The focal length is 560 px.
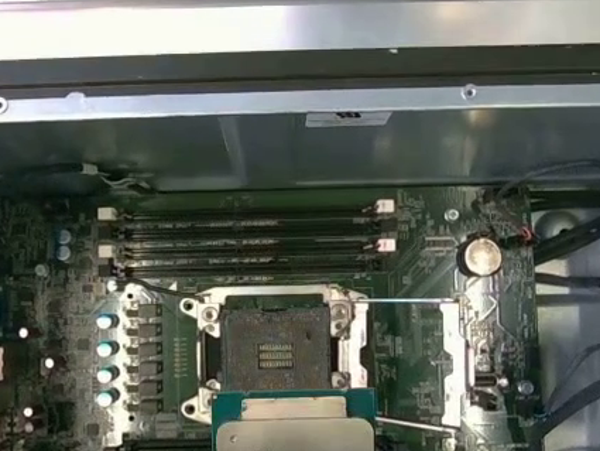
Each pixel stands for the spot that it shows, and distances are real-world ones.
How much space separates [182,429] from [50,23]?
241 millimetres

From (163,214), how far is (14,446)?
0.484ft

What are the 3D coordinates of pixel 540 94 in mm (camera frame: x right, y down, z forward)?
(69, -38, 170)

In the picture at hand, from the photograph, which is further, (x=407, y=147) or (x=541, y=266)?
(x=541, y=266)

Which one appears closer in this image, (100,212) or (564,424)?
(100,212)

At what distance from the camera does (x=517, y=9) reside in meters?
0.339

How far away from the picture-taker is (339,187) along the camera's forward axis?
313 mm

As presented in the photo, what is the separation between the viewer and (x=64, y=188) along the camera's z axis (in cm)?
29.1

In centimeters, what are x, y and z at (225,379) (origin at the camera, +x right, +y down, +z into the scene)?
(-4.0, 8.3, 29.5)

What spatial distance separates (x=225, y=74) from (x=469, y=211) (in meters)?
0.195

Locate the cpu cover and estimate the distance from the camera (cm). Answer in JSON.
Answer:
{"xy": [453, 364], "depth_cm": 30.6}

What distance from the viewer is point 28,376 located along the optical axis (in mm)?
291

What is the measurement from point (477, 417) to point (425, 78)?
20.7 cm

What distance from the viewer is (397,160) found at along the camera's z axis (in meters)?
0.270

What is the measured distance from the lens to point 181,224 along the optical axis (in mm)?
308

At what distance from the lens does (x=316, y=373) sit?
29.7cm

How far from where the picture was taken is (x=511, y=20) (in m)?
0.338

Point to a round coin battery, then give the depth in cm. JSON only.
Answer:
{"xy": [477, 255], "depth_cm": 30.9}

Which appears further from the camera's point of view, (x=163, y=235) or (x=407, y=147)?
(x=163, y=235)
